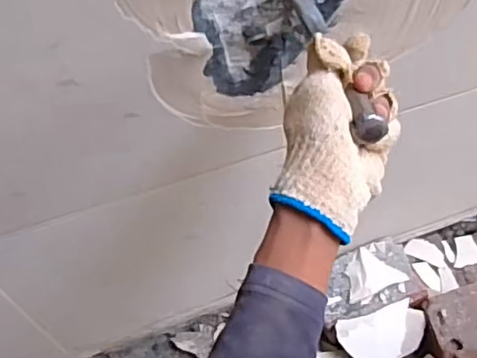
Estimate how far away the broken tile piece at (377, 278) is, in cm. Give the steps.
Endpoints: (347, 275), (408, 275)
Real size ≈ 9.0 cm
Size in the image = 408 - 347 = 61 px
Focal length ≈ 590 px
Depth = focal length * real size / size in the image = 590 * 9.0 / 61 = 87.0 cm
